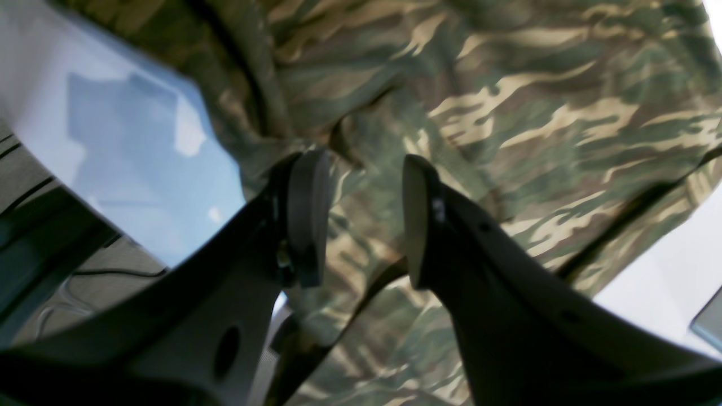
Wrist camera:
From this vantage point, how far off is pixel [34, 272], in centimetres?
19.6 centimetres.

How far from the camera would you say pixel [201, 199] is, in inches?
Looks like 7.4 inches.

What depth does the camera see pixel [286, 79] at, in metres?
0.176 metres.

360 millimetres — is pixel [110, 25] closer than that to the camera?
Yes

